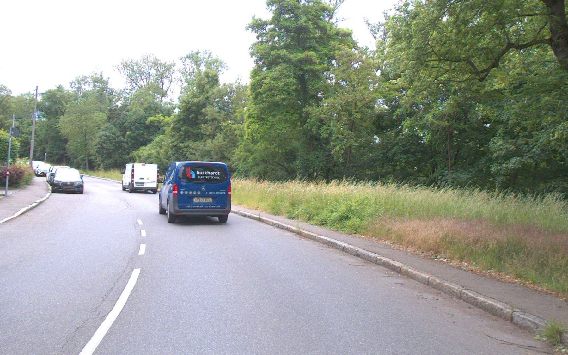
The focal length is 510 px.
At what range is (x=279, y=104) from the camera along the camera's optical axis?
32.4 metres

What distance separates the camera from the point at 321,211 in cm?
1580

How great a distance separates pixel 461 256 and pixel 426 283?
74.9 inches

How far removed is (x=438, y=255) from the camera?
9633 millimetres

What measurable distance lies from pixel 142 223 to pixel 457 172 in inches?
603

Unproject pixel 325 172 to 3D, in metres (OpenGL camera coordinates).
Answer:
(3.03, 0.38, -37.52)

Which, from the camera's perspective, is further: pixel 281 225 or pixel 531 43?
pixel 281 225

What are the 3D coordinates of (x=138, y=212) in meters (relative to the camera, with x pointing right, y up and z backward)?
(-5.72, -1.30, -20.15)

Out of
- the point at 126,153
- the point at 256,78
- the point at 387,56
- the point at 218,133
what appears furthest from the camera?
the point at 126,153

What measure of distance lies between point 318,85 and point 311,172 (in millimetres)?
5056

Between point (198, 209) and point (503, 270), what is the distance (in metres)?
9.00

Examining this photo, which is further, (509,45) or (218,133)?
(218,133)

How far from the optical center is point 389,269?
28.4ft

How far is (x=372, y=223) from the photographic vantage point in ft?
42.0

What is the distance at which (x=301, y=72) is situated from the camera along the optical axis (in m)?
30.3

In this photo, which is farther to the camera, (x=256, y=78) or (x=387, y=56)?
(x=256, y=78)

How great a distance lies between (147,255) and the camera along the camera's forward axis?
10028mm

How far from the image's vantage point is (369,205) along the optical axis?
573 inches

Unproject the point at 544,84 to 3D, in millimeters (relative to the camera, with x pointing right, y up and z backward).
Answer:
(4873, 1651, -9534)

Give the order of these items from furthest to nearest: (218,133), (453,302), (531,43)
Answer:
(218,133) > (531,43) > (453,302)

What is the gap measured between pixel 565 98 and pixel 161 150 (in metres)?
55.9

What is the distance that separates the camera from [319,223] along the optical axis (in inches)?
607

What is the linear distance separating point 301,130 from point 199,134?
18.1m
